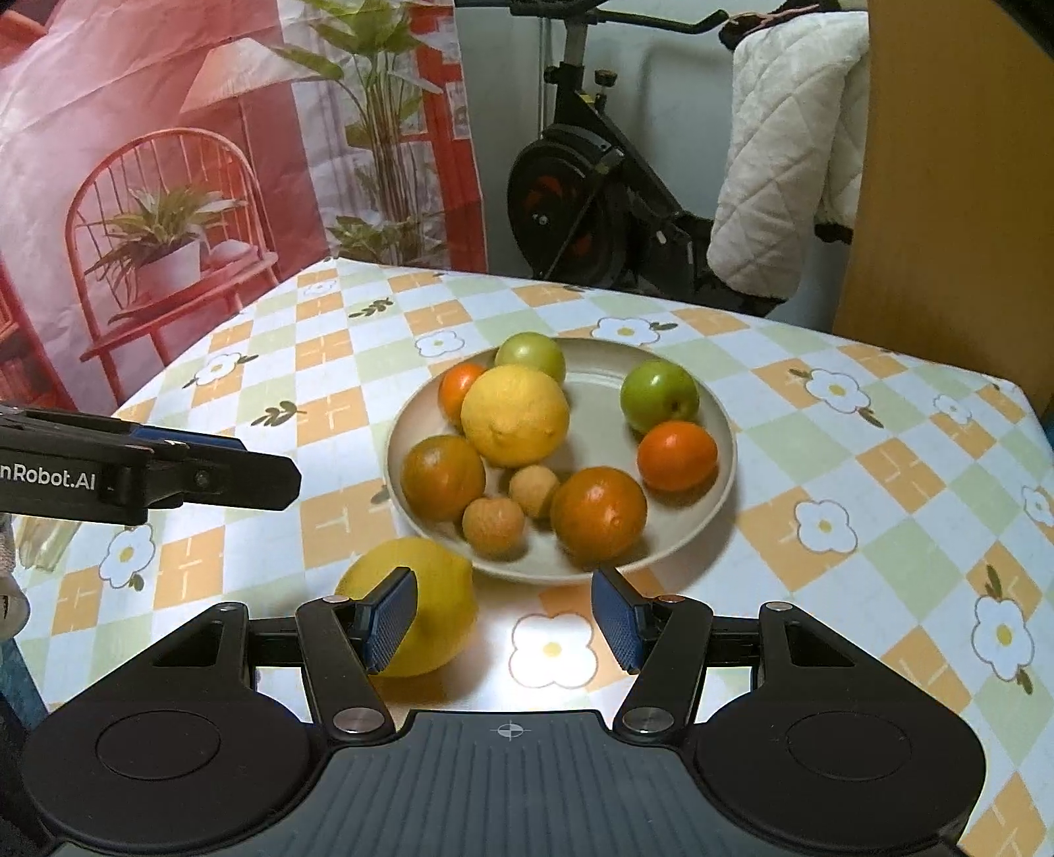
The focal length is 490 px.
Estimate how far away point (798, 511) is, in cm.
24.3
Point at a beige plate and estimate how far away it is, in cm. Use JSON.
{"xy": [722, 422], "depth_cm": 26.6}
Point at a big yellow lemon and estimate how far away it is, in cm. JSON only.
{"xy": [516, 416], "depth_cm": 24.3}
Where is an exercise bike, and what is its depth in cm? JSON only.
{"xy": [593, 211], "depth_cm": 112.6}
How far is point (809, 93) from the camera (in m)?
0.430
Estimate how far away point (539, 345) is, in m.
0.305
